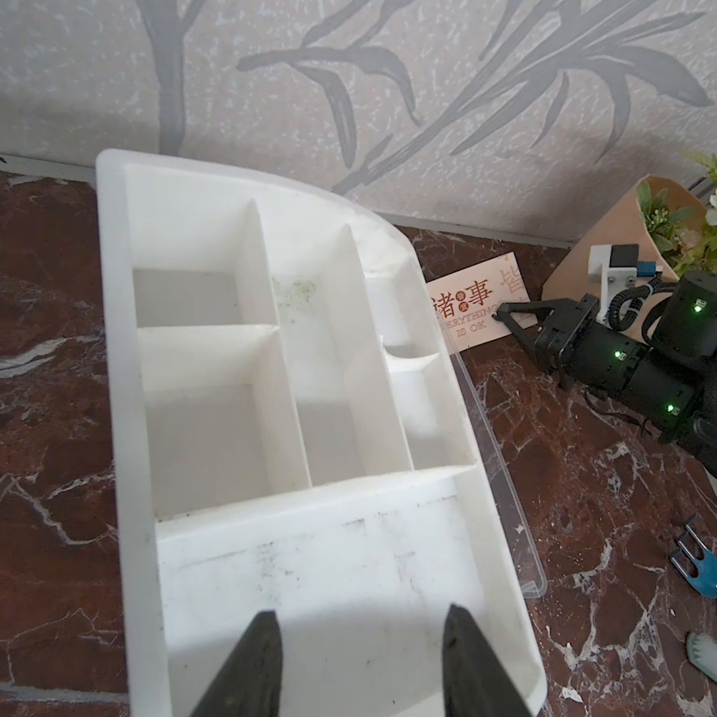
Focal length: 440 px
The left-right offset of the white drawer organizer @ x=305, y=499 with respect to the end effector is 21 mm left.
The approach-axis offset between the TCP and the white drawer organizer is 68 mm.
